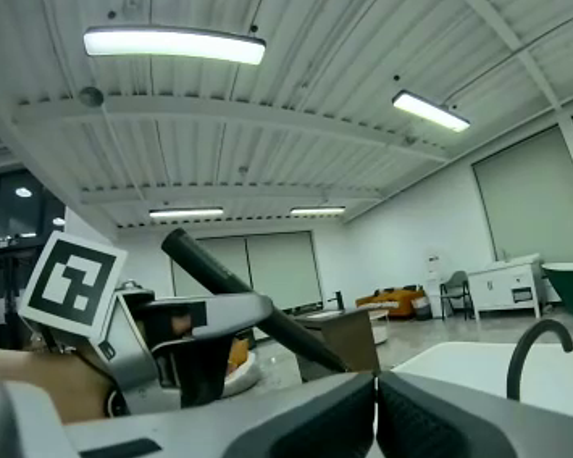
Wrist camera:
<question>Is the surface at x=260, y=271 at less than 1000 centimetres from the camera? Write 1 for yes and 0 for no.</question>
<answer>1</answer>
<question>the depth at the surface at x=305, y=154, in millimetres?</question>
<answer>Relative to the camera, the surface at x=305, y=154 sits at a depth of 3532 millimetres.</answer>
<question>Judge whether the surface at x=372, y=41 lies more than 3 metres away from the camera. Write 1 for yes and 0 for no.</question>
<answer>0</answer>
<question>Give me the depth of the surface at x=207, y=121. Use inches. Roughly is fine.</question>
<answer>In this image, the depth of the surface at x=207, y=121 is roughly 108 inches.</answer>
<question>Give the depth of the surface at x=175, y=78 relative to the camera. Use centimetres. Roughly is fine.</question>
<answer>The surface at x=175, y=78 has a depth from the camera of 211 centimetres.</answer>
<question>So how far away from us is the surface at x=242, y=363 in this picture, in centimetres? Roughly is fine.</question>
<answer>Measured from the camera, the surface at x=242, y=363 is 295 centimetres away.</answer>
